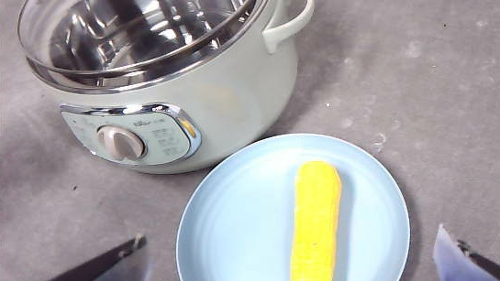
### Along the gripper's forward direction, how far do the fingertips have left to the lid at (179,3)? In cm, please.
About 40.9 cm.

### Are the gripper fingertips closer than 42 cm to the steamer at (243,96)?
Yep

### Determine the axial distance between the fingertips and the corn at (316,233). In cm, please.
Roughly 17.2 cm.

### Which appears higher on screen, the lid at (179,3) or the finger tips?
The lid at (179,3) is higher in the photo.

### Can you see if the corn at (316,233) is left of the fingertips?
Nope

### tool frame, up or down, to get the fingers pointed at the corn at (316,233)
Move the gripper down.

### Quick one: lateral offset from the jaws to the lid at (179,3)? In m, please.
0.136 m left, approximately.

